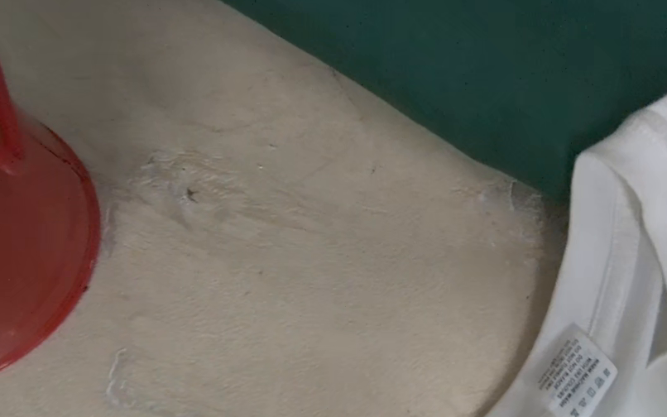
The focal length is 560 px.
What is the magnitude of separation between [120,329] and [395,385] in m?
0.096

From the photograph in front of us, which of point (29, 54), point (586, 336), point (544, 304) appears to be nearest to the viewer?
point (586, 336)

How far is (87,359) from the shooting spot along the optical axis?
0.703 feet

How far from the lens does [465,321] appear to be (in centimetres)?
21.5

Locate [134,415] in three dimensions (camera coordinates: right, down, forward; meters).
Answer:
(-0.062, 0.065, 0.209)

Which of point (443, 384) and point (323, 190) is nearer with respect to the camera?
point (443, 384)

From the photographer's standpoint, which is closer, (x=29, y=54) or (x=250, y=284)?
(x=250, y=284)

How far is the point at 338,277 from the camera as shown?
0.722ft

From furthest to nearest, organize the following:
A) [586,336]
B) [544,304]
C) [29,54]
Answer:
[29,54], [544,304], [586,336]

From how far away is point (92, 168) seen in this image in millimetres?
232

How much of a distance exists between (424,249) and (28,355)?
0.445 feet

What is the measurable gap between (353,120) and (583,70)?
0.097m

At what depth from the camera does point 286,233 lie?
0.225m

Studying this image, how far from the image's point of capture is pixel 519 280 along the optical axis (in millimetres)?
219

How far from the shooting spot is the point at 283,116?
0.780 ft

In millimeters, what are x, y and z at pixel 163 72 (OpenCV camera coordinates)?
(-61, -49, 243)

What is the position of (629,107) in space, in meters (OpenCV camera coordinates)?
(0.121, -0.040, 0.208)

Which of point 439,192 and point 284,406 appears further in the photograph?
point 439,192

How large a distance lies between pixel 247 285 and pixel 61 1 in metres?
0.125

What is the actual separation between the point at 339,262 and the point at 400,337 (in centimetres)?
3.6

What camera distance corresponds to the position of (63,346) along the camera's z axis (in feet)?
0.708

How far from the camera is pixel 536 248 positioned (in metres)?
0.222
